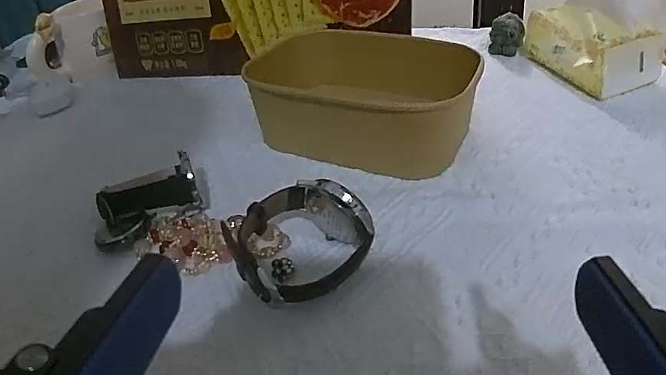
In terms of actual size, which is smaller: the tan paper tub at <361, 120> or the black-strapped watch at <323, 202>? The black-strapped watch.
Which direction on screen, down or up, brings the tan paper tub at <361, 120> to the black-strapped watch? Down.
